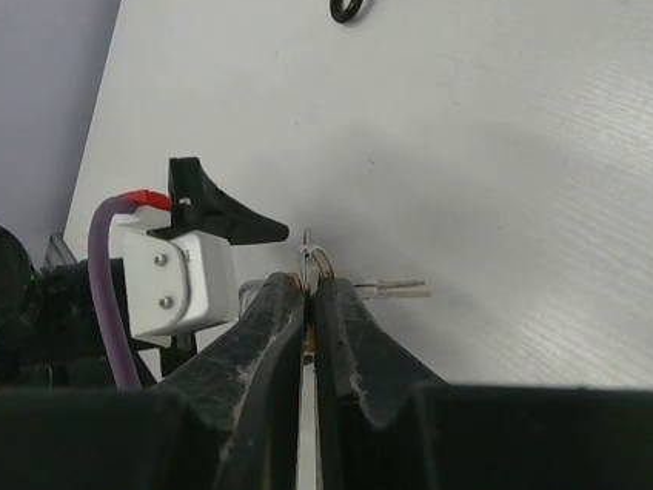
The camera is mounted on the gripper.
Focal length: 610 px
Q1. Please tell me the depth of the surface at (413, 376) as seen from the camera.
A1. I'd say 0.081m.

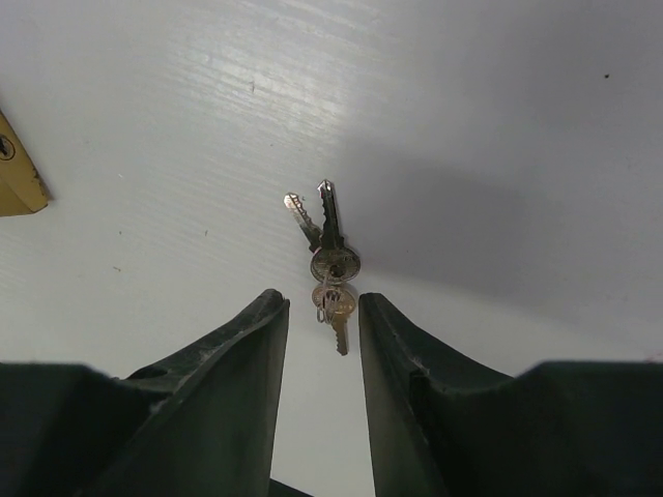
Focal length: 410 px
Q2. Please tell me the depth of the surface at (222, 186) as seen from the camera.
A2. I'd say 0.163m.

